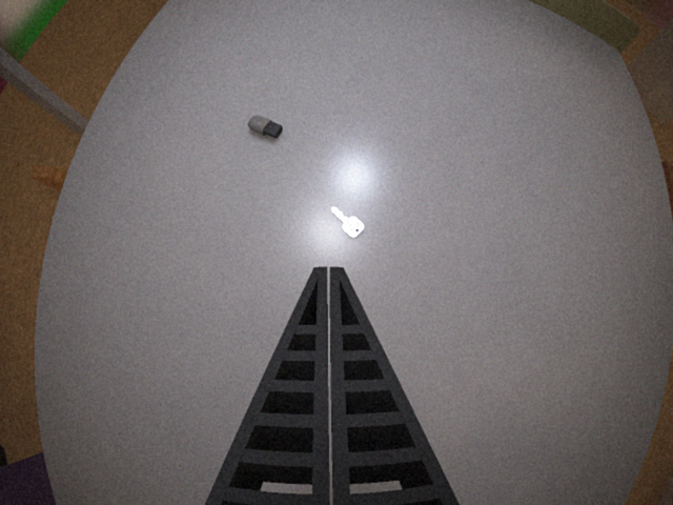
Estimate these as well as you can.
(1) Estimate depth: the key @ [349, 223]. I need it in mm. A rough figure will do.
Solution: 302 millimetres
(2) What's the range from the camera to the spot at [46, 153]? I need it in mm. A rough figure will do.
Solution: 1198 millimetres
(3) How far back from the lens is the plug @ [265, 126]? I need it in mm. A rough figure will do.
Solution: 314 millimetres
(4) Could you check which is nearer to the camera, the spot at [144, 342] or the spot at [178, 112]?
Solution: the spot at [144, 342]
